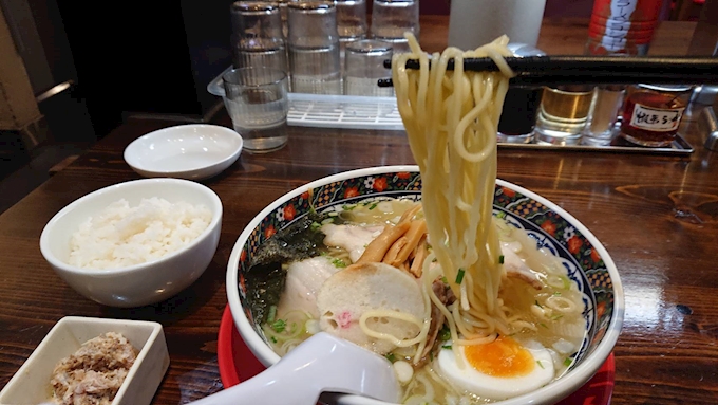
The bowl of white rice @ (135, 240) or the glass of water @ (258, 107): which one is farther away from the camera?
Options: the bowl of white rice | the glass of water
the glass of water
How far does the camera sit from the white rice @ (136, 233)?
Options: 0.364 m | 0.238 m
0.364 m
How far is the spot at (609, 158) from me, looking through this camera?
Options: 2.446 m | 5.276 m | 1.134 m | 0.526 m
0.526 m
